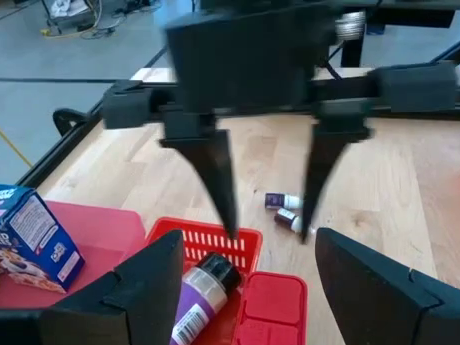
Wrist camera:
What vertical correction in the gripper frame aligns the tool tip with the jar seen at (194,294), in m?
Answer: down by 0.134m
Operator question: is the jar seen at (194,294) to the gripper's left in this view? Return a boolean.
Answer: true
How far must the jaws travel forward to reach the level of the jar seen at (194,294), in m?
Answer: 0.138m
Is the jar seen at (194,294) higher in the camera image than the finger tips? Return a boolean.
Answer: false
